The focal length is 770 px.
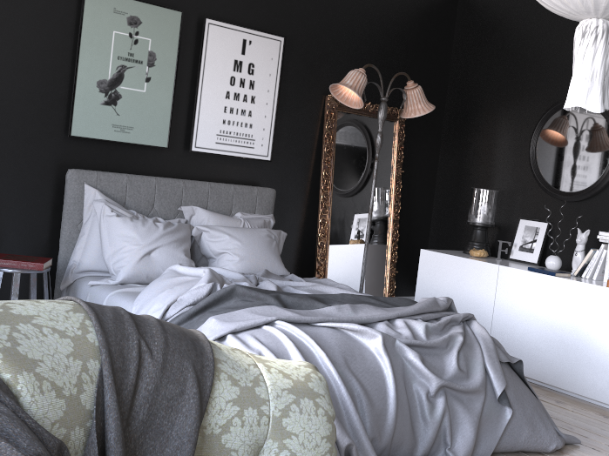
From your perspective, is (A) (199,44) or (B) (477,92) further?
(B) (477,92)

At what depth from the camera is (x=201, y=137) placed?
244 inches

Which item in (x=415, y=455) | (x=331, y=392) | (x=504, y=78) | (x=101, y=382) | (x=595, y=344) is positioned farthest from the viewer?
(x=504, y=78)

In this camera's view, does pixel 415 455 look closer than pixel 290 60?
Yes

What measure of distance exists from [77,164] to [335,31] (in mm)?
2645

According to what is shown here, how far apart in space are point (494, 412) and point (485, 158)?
3.64 m

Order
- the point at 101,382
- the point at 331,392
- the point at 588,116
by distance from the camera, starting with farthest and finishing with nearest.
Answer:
the point at 588,116 > the point at 331,392 > the point at 101,382

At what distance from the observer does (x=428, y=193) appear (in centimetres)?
788

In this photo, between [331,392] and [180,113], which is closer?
[331,392]

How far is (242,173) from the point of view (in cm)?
653

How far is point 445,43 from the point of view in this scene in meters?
7.76

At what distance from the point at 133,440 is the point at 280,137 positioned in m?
5.27

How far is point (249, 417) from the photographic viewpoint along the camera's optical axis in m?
1.84

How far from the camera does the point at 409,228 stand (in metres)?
7.79

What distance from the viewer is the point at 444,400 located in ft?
13.3

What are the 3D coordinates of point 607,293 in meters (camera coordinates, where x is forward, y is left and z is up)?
(5.62, -2.23, -0.48)

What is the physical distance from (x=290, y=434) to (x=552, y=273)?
15.0 feet

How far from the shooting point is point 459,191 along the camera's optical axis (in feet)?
25.2

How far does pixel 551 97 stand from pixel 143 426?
19.8ft

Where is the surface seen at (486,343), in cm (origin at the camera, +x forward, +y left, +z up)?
(445, -105, -67)

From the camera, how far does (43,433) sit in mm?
1269

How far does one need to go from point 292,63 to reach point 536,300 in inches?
113

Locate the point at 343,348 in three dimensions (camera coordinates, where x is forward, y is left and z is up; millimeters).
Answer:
(3921, -199, -610)
